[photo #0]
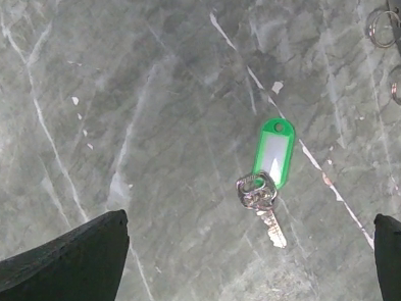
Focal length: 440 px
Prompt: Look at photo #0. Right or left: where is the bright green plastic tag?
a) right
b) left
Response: a) right

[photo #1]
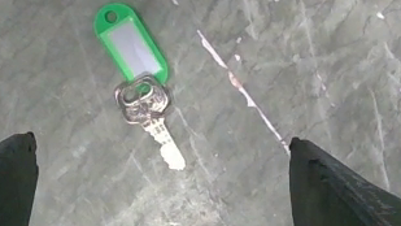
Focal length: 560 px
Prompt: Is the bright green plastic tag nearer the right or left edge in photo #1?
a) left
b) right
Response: a) left

